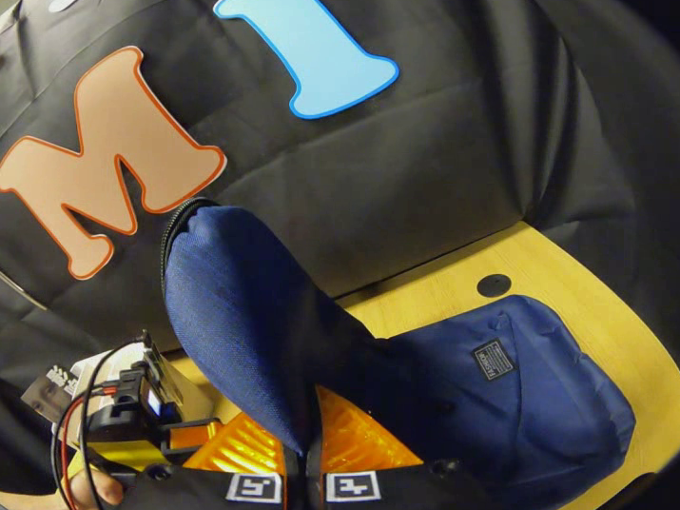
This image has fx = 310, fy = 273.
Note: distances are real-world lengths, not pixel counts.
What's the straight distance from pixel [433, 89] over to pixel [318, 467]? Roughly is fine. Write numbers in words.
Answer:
four hundred sixty-five millimetres
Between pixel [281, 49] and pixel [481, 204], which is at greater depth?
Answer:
pixel [481, 204]
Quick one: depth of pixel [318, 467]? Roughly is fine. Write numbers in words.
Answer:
seventy-four millimetres
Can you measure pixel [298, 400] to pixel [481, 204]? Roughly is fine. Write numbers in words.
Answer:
four hundred sixty-six millimetres
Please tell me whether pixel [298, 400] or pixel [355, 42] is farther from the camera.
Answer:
pixel [355, 42]
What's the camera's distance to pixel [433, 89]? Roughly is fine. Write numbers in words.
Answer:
three hundred fifty-nine millimetres
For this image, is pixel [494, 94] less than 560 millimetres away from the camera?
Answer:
yes
